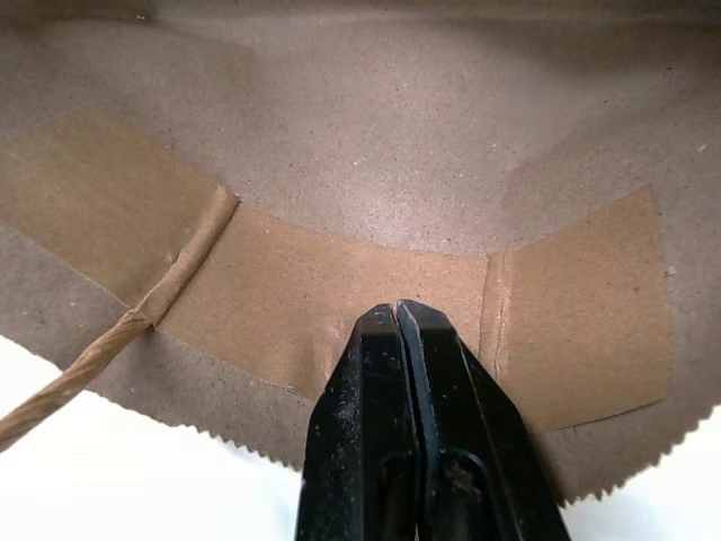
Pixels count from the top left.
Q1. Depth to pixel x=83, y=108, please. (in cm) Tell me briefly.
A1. The distance between the lens and pixel x=83, y=108 is 12.6 centimetres.

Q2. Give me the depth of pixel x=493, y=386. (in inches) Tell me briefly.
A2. Looking through the camera, pixel x=493, y=386 is about 2.7 inches away.

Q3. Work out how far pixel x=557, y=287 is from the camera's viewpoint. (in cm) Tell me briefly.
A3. The camera is separated from pixel x=557, y=287 by 9.7 centimetres.

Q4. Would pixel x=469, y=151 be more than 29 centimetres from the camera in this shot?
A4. No.

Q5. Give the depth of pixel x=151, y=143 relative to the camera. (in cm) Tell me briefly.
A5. The camera is separated from pixel x=151, y=143 by 13.2 centimetres.

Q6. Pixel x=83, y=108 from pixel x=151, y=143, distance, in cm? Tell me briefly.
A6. distance from pixel x=83, y=108 to pixel x=151, y=143 is roughly 2.0 centimetres

